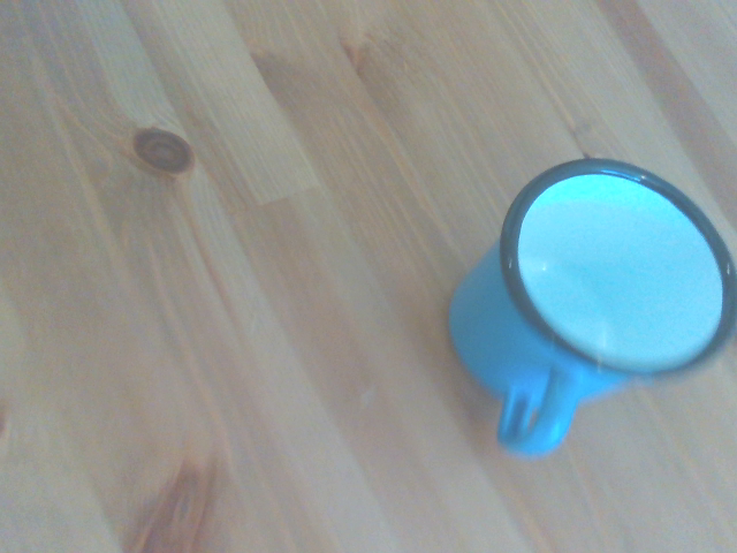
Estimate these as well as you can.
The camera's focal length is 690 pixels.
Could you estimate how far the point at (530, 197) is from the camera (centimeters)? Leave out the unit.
25.3
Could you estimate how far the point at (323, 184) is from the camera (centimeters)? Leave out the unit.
32.4
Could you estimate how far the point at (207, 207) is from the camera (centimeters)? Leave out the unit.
30.7
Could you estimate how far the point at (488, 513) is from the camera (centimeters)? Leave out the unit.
28.2
